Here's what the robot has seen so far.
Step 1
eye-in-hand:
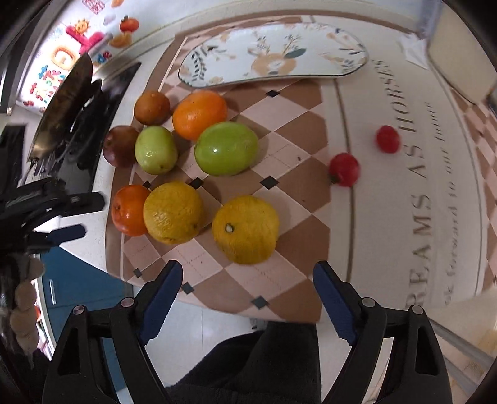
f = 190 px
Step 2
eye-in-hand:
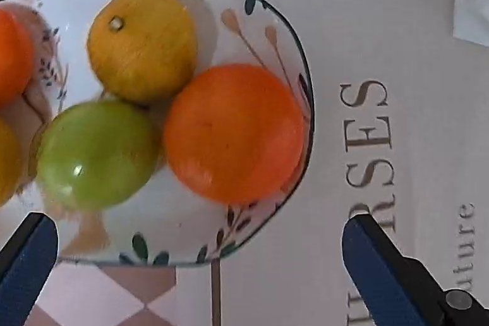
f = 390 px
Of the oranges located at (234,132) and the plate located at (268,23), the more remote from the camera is the plate.
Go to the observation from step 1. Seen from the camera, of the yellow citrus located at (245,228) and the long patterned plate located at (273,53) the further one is the long patterned plate.
